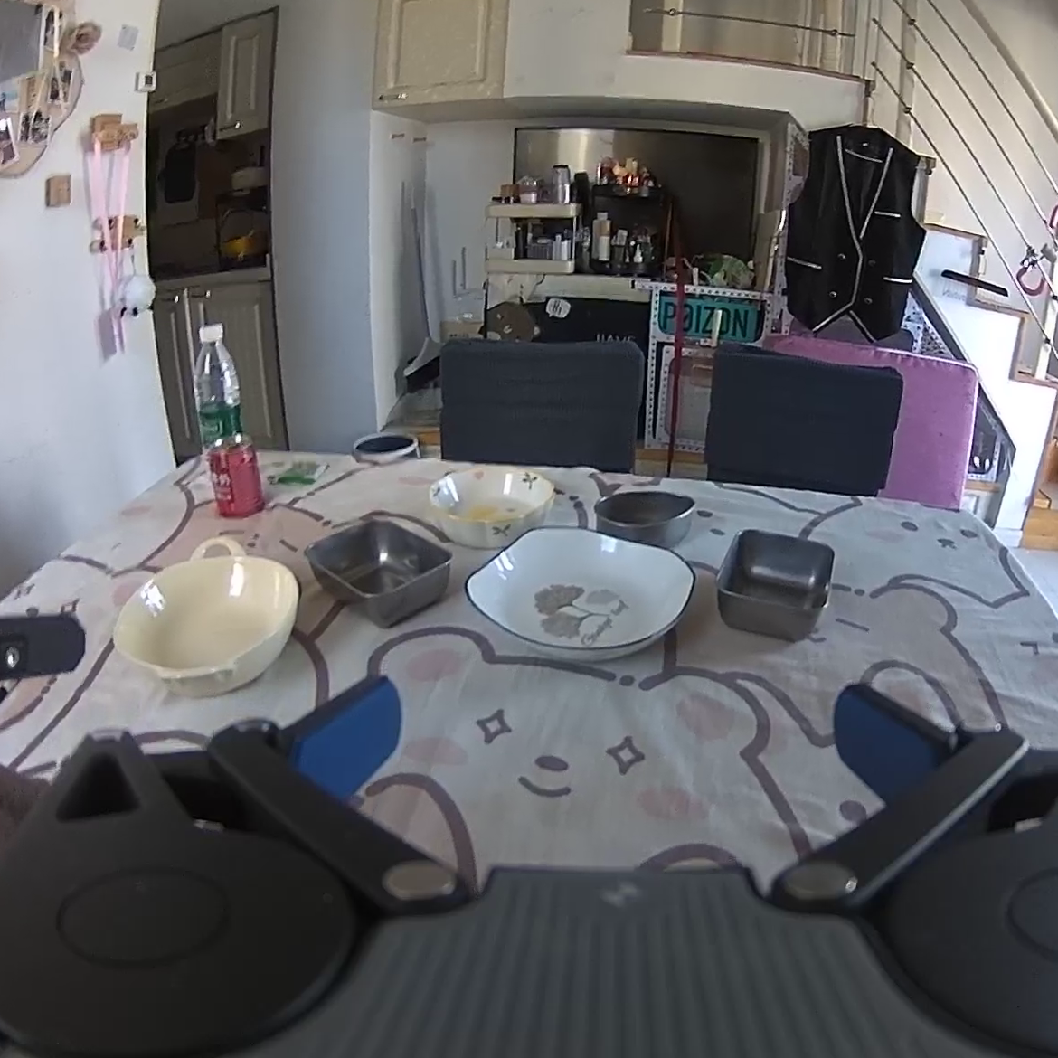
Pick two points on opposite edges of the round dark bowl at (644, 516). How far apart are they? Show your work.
Physical span ~ 10.5 cm
Edges: (596, 504), (689, 525)
Apparent span = sqrt((689 - 596)**2 + (525 - 504)**2) = 95 px
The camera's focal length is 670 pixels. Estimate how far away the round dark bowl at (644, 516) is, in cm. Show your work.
Depth = focal length * physical span / apparent span = 670 * 10.5 / 95 = 74.1 cm
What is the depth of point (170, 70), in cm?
184.7
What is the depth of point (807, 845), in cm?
39.3
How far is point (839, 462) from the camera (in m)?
1.293
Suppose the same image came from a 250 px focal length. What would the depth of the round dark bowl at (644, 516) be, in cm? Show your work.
Depth = focal length * physical span / apparent span = 250 * 10.5 / 95 = 27.6 cm
